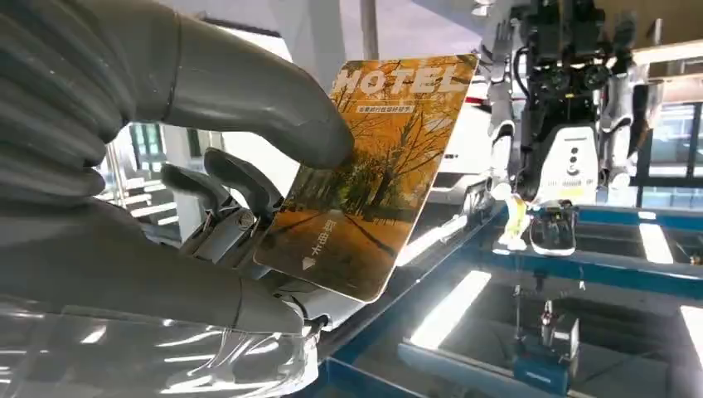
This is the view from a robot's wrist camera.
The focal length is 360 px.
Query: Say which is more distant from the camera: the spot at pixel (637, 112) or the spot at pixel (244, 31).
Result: The spot at pixel (244, 31)
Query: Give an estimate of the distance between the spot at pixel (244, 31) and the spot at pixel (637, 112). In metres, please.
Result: 3.01 m
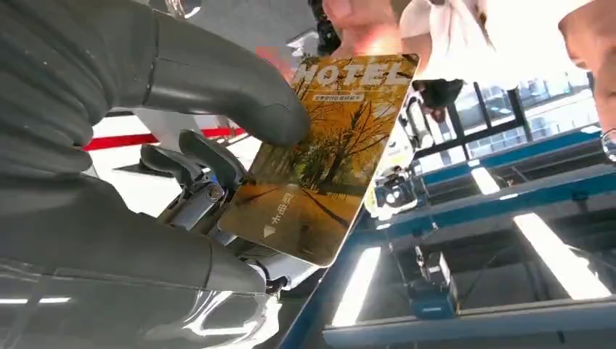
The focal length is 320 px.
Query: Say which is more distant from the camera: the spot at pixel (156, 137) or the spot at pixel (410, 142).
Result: The spot at pixel (410, 142)
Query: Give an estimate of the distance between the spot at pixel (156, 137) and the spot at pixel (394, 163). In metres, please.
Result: 1.30 m
